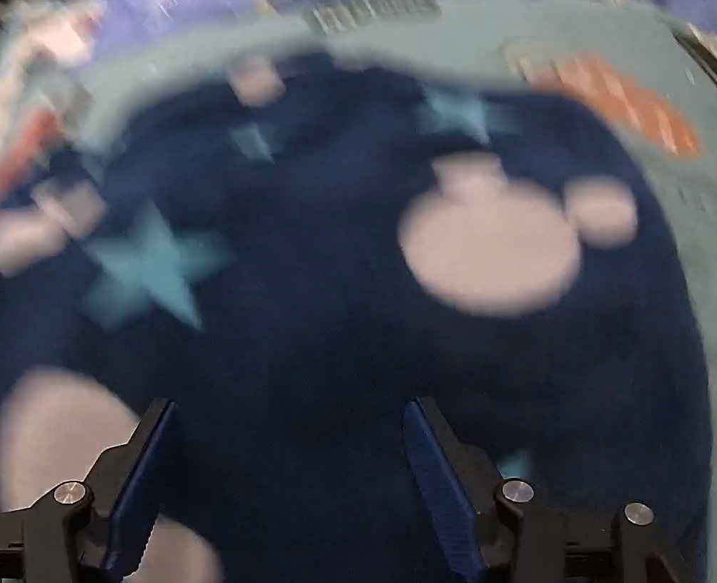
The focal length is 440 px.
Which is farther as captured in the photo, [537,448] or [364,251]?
[364,251]

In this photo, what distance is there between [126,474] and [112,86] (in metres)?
0.549

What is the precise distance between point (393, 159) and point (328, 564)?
0.153 m

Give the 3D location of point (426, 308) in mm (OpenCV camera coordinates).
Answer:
(21, 5, 137)

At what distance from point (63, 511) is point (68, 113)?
2.020 ft

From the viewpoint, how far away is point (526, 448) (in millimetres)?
111

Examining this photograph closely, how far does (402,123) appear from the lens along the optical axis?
0.199m

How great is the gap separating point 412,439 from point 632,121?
0.860 feet

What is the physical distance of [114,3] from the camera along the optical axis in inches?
31.99

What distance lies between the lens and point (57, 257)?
170 millimetres

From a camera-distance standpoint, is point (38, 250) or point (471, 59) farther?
point (471, 59)

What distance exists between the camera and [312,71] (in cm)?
23.9

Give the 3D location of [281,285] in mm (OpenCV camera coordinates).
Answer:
(-26, -2, 149)

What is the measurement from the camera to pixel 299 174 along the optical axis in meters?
0.182

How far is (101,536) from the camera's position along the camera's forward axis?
0.060 metres

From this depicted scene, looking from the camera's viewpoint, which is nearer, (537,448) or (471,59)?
(537,448)

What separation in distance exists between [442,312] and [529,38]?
327mm

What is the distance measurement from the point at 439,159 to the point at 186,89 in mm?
177

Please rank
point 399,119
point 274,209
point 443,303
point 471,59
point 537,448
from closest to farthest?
point 537,448, point 443,303, point 274,209, point 399,119, point 471,59

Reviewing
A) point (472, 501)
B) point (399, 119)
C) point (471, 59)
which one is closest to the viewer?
point (472, 501)

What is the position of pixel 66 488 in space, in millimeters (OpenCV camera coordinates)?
(-56, 40, 66)

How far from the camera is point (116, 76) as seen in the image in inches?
18.99

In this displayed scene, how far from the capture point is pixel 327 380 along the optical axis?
0.130m
